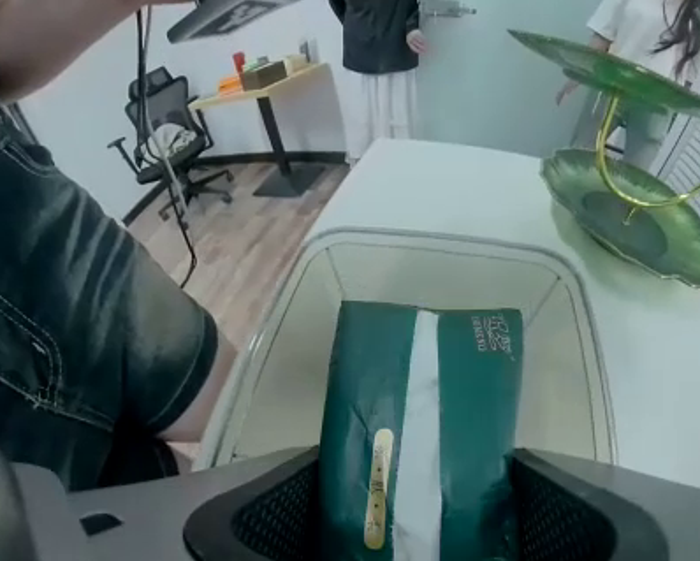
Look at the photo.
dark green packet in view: yes
